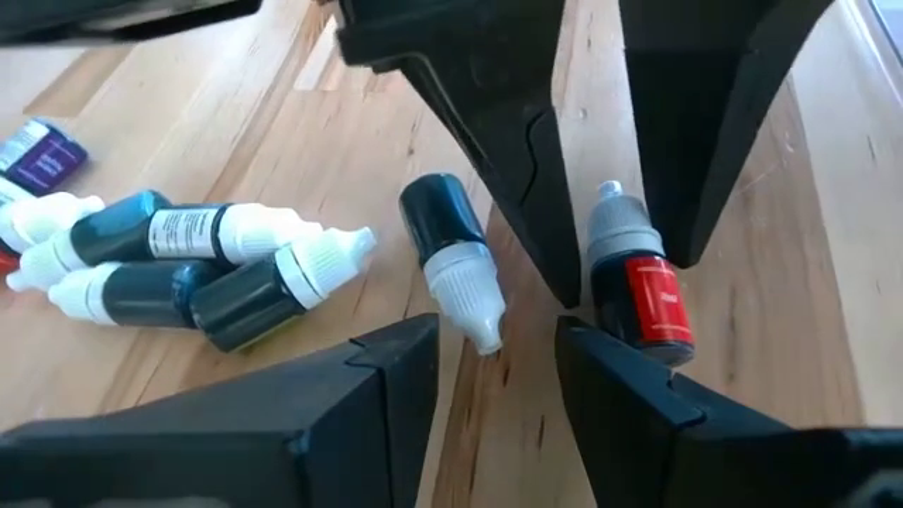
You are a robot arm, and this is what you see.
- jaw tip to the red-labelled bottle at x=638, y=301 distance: 3.2 cm
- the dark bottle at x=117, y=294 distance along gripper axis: 1.4 cm
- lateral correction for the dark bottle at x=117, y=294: 10.2 cm to the left
